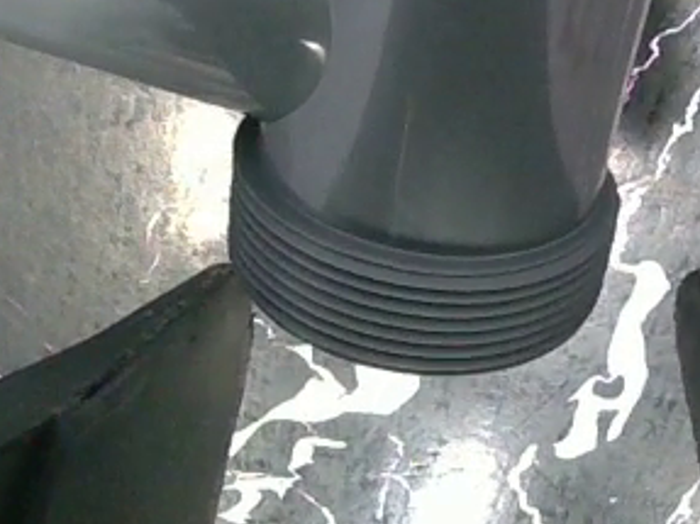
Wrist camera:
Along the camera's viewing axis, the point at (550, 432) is 0.205m out.
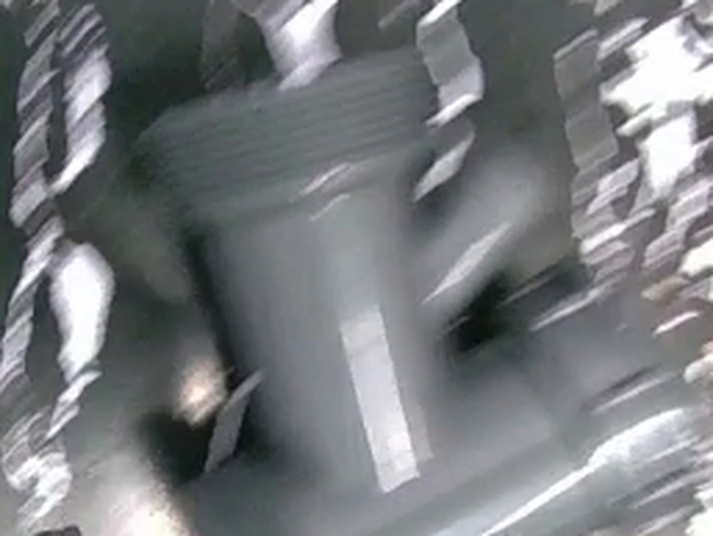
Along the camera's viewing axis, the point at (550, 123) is 0.288m out.
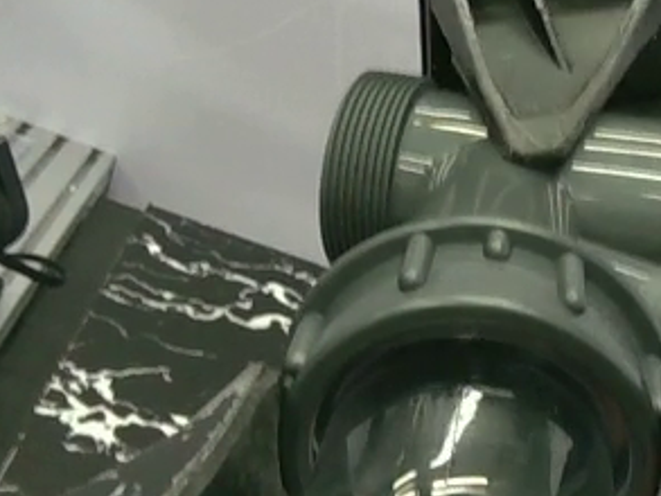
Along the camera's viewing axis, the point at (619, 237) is 0.198m out.
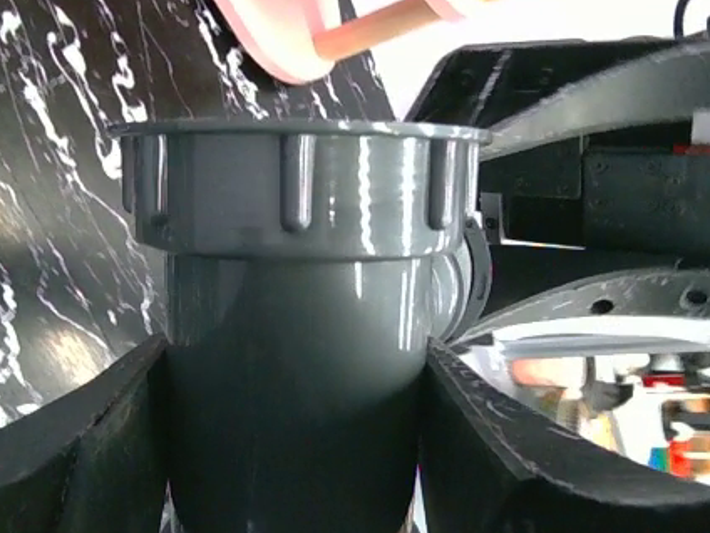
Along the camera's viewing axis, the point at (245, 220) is 0.098m out.
